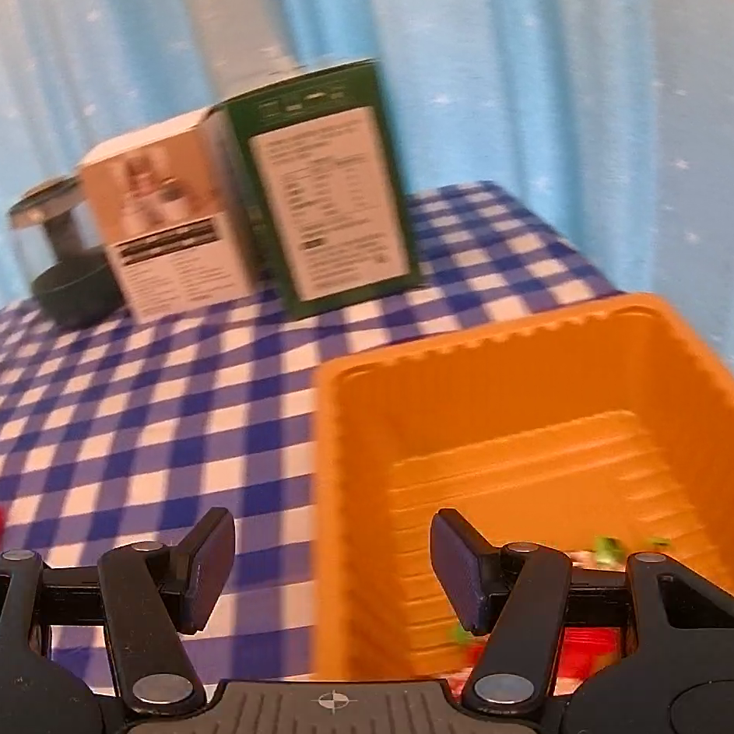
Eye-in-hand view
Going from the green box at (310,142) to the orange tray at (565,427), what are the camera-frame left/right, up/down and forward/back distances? right by 159 mm, down by 215 mm and back by 99 mm
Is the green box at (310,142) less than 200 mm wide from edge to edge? yes
